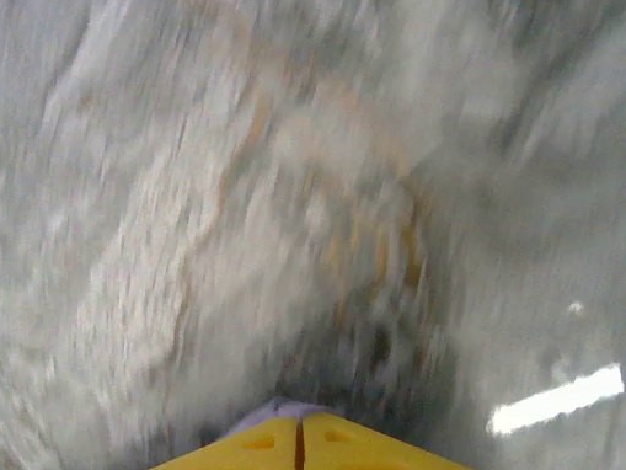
Depth estimate for the spot at (188, 410), please. In inches, please.
Answer: 6.1
How much distance separates the camera from the spot at (239, 75) in inches?
Answer: 4.1
Check which of the spot at (258, 331) and the spot at (605, 370) is farther from the camera.
Answer: spot at (258, 331)
